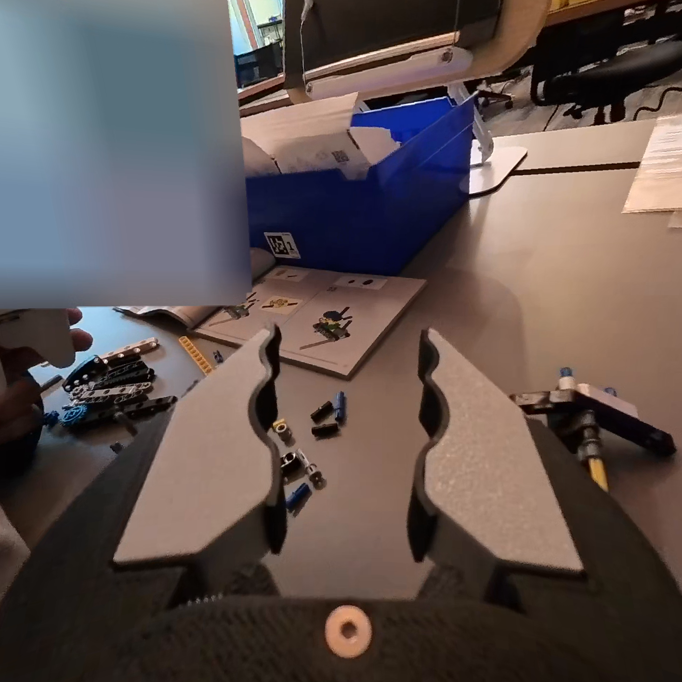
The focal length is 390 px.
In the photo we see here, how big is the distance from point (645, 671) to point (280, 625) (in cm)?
4.7

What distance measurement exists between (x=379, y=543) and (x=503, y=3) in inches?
17.47

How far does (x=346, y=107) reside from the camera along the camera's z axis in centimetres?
28.8

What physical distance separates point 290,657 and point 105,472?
52 millimetres

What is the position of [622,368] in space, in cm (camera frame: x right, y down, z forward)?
(16.0, 1.6, 21.5)

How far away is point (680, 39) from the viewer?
1991 mm

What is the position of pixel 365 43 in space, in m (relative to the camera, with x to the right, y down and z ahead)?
(0.028, -0.324, 0.446)

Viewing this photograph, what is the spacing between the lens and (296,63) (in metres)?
0.522

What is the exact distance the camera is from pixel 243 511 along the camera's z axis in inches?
2.66

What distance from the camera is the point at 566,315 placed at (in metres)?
0.263

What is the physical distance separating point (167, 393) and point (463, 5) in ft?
1.420

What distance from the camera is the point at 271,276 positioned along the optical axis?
0.429 meters

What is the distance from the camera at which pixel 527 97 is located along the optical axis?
3.818m

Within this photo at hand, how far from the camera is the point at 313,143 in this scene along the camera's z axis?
31.1cm

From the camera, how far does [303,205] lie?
364 mm

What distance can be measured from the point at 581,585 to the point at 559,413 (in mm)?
139

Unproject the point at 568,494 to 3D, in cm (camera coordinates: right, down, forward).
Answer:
(4.3, 2.9, 7.0)

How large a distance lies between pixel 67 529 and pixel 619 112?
2.586 metres
